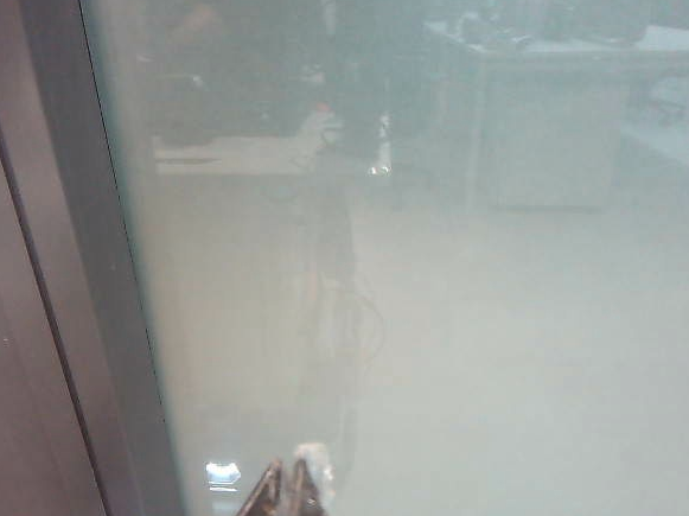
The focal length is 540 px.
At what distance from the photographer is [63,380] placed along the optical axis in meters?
0.35

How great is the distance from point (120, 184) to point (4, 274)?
3.42 inches

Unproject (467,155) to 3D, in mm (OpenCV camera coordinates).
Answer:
(68, -56, 299)

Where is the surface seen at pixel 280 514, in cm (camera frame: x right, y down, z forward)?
(-0.9, 3.8, 8.0)

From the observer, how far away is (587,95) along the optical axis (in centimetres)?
27.9

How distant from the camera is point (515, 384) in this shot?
358 mm

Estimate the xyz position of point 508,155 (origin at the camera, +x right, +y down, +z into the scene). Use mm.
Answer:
(90, -56, 296)

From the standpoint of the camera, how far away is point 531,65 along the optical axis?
27.7 cm

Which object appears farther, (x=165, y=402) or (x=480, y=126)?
(x=165, y=402)

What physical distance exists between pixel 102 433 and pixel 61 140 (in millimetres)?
202

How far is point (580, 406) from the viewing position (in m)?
0.36

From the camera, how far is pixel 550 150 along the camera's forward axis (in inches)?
11.49

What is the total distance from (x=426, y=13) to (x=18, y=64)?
20.8cm

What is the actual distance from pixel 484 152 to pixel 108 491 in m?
0.35

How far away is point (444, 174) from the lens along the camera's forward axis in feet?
1.00

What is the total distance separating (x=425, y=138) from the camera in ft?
0.98

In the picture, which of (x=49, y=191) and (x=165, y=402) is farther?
(x=165, y=402)

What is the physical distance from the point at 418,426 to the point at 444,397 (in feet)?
0.10

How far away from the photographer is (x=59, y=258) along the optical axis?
319mm

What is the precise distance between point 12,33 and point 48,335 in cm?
17.7
